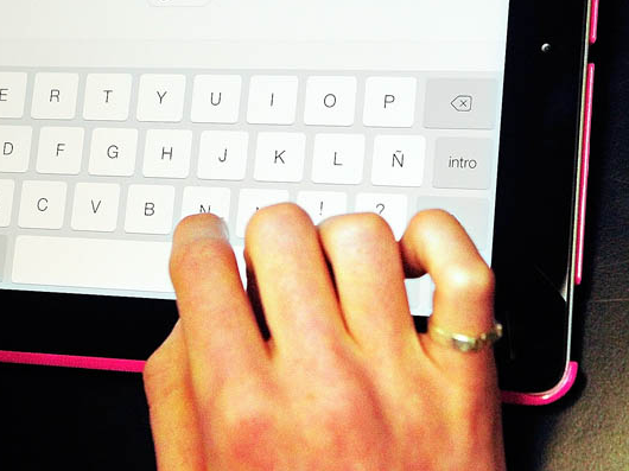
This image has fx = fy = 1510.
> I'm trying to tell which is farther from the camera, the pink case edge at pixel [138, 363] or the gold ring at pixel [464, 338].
the pink case edge
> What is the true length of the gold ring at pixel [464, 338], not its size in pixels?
0.018 m
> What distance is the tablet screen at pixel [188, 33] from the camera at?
0.495 m
